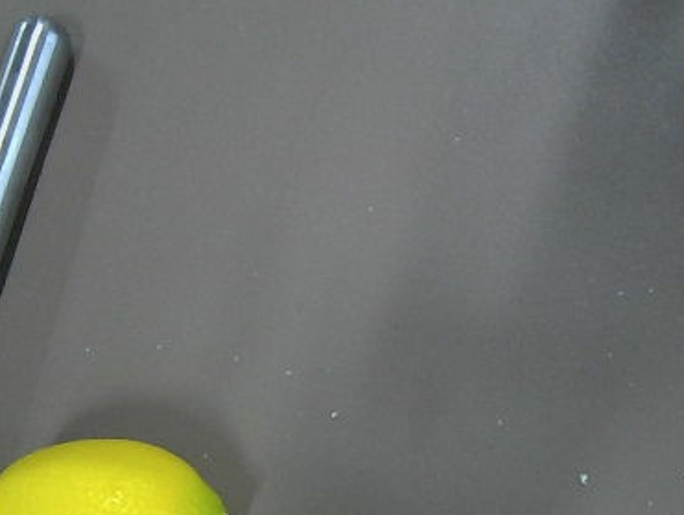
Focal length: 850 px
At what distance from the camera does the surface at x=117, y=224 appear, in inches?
around 14.3 in
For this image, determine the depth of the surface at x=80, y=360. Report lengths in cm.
around 35.5 cm
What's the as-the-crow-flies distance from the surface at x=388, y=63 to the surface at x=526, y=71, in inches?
around 2.2 in
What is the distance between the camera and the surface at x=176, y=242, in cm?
around 35.6 cm
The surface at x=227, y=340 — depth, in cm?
around 34.4 cm
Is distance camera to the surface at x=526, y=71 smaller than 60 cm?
yes
